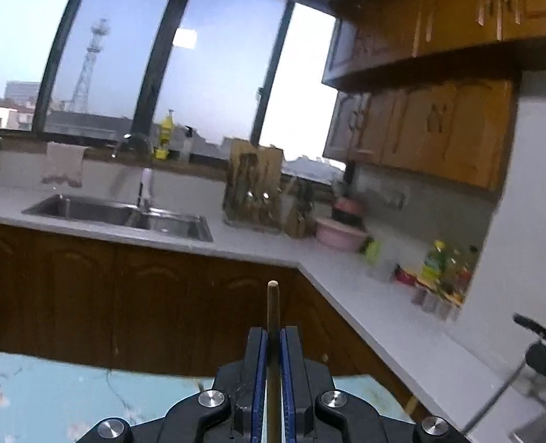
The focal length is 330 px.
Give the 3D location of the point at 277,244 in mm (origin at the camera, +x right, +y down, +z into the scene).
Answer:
(19, 105, 1494)

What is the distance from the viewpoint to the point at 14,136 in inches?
52.54

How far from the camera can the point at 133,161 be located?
5.116 feet

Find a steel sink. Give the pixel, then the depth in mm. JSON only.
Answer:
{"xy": [121, 213], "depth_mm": 1410}

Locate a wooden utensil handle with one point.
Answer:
(273, 308)

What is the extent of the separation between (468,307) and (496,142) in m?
0.504

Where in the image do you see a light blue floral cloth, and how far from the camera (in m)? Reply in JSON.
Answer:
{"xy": [36, 414], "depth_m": 0.326}

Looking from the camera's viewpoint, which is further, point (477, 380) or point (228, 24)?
point (228, 24)

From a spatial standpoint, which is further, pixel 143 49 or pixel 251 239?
pixel 143 49

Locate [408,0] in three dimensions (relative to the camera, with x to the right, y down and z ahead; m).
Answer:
(0.569, -0.960, 1.075)

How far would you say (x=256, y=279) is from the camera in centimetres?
128.7

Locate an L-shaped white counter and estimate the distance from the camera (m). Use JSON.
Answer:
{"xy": [392, 319], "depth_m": 0.917}

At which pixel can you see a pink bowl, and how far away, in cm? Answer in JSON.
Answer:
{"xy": [339, 231], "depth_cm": 163.9}

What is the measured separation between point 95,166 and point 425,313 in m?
1.640

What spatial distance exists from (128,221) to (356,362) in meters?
1.057

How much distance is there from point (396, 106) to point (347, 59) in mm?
439

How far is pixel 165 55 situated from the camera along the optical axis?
1645 mm

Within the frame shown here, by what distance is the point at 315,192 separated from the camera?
1.888m

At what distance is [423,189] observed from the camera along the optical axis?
1461 mm

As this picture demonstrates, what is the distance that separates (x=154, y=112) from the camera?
5.579ft

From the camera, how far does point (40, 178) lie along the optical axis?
1.418 metres

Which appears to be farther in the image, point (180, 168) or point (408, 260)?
point (180, 168)
